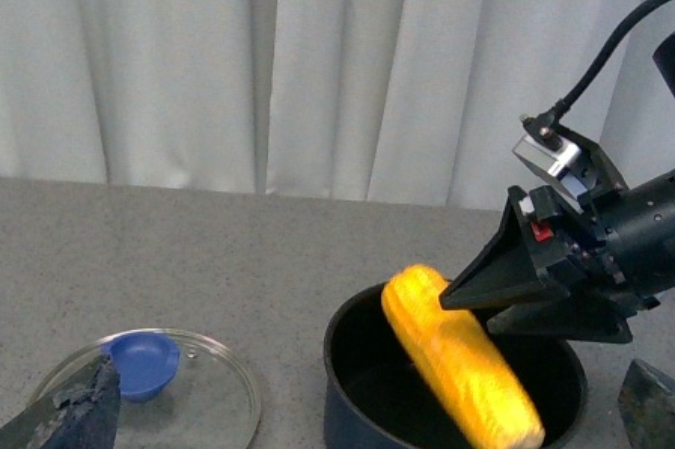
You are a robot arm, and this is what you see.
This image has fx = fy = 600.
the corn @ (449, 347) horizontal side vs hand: right
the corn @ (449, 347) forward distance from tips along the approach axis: 20.5 cm
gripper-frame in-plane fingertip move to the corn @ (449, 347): 7.3 cm to the right and 15.1 cm down
